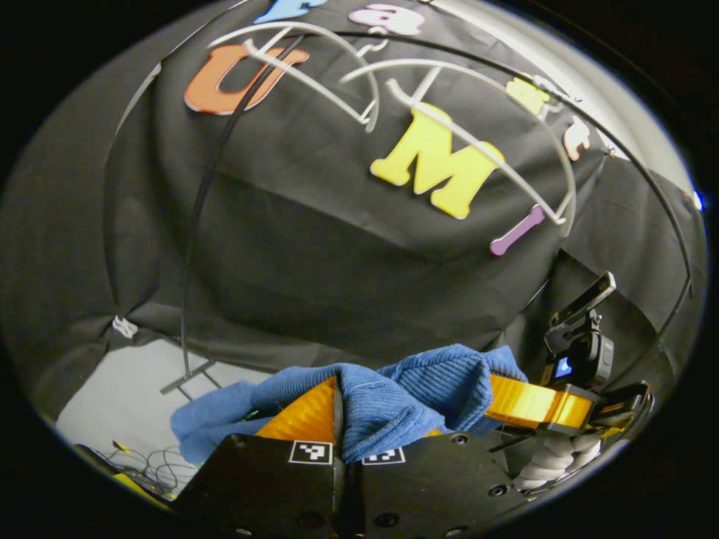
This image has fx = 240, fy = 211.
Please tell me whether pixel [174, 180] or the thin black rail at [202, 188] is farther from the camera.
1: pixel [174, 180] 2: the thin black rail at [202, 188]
1
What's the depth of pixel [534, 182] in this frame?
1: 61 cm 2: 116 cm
1
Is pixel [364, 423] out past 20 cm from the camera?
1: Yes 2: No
2
